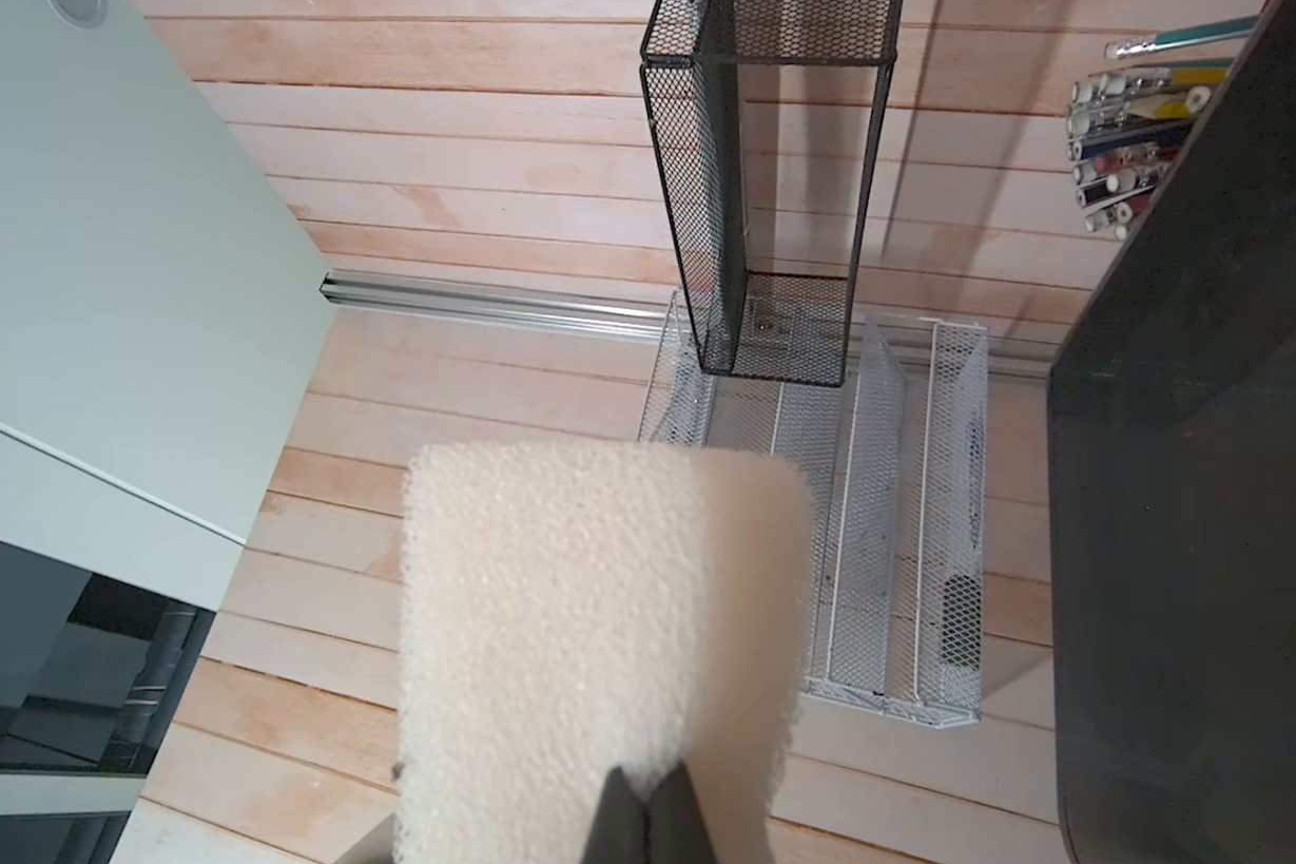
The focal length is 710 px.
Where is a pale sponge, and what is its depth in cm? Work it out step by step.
Position in the image: (603, 571)
Opposite edges: (400, 742), (786, 742)
Apparent size = 786 - 400 = 386 px
Actual size ≈ 5.4 cm
Depth = focal length · actual size / apparent size = 710 · 5.4 / 386 = 9.9 cm
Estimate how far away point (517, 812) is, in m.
0.09
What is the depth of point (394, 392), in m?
0.92
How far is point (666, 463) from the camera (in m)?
0.10
